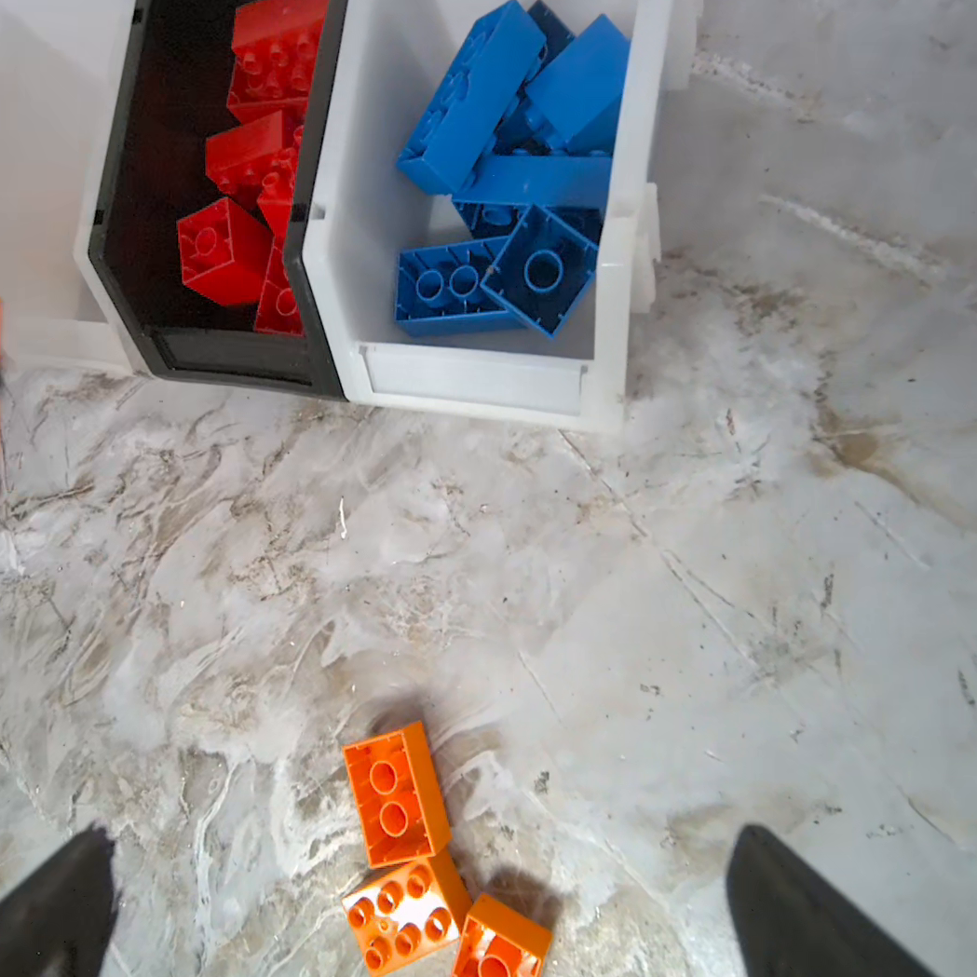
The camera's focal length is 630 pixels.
* **the white bin @ (524,377) left or right of hand:** right
* **distance, fingertips to the orange lego @ (394,784):** 186 millimetres
* **forward distance from fingertips along the tool axis to the white bin @ (524,377):** 169 millimetres
* **EE-frame vertical error the white bin @ (524,377):** up by 22 millimetres
